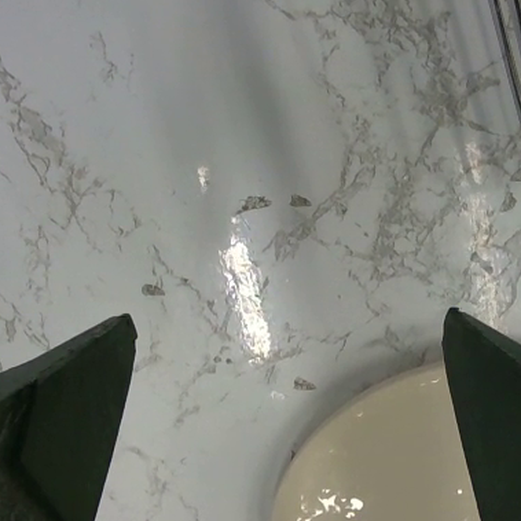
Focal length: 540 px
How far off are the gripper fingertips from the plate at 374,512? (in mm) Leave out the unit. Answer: 176
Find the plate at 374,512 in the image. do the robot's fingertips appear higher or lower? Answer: higher
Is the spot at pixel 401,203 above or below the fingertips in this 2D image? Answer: above
